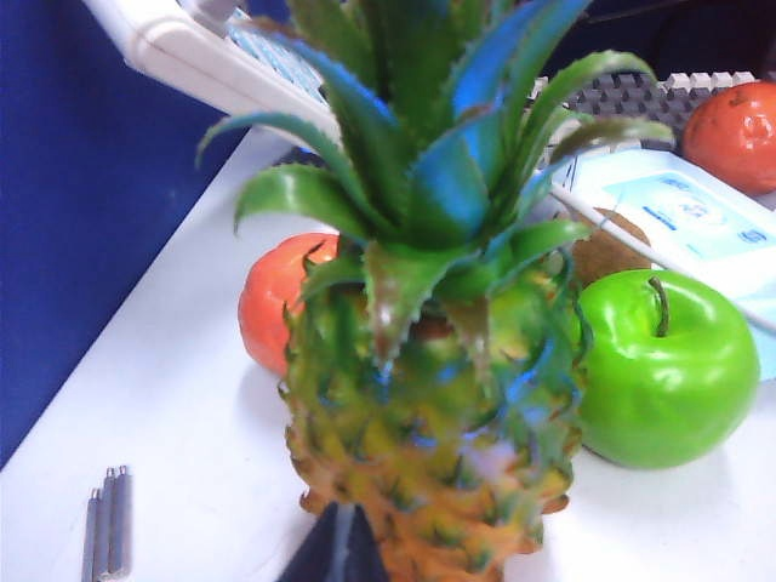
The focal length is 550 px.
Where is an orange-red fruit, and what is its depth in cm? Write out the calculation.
Position in the image: (269, 303)
Endpoints: (251, 356), (305, 233)
Apparent span = √((305 - 251)² + (356 - 233)²) = 134 px
Real span ≈ 6.4 cm
Depth = focal length × real span / apparent span = 550 × 6.4 / 134 = 26.3 cm
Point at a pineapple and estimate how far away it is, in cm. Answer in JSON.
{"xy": [424, 364], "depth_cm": 13.1}
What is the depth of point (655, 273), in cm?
23.6
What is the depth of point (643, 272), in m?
0.238
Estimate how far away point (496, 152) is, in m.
0.120
